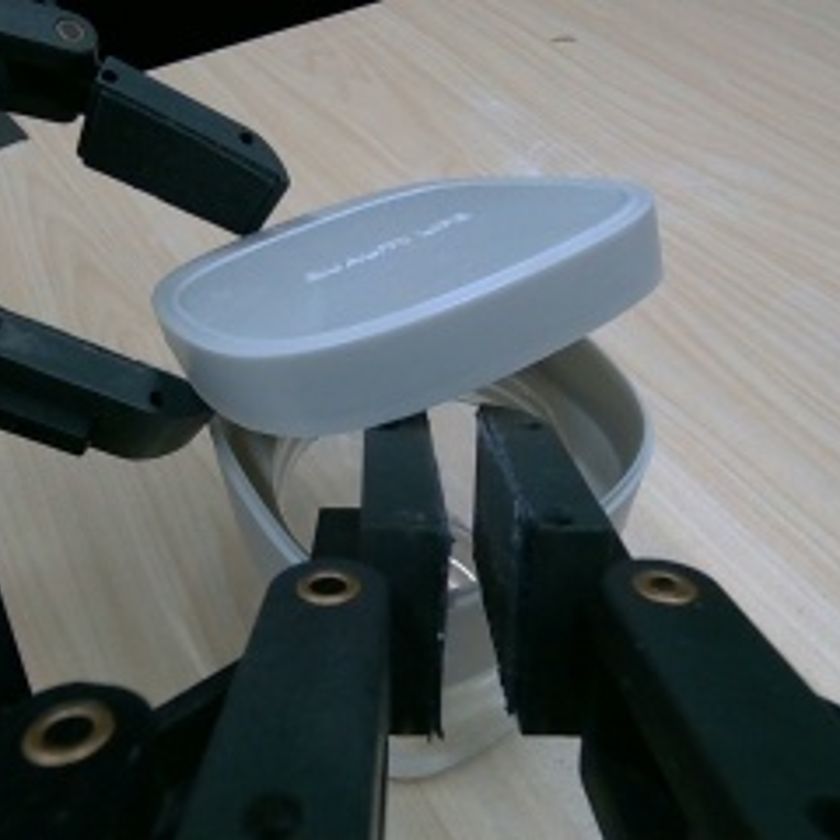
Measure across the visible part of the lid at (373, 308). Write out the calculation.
True size ~ 7.8 cm
Edges: (187, 371), (652, 216)
Size in the image = sqrt((652 - 187)**2 + (371 - 216)**2) = 490 px
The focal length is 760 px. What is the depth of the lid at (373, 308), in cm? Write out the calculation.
Depth = focal length * true size / size in the image = 760 * 7.8 / 490 = 12.1 cm
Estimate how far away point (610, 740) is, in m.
0.07
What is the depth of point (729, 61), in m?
0.43
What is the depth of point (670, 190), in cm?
35.3
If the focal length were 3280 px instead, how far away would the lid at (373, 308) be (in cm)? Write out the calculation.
Depth = focal length * true size / size in the image = 3280 * 7.8 / 490 = 52.2 cm
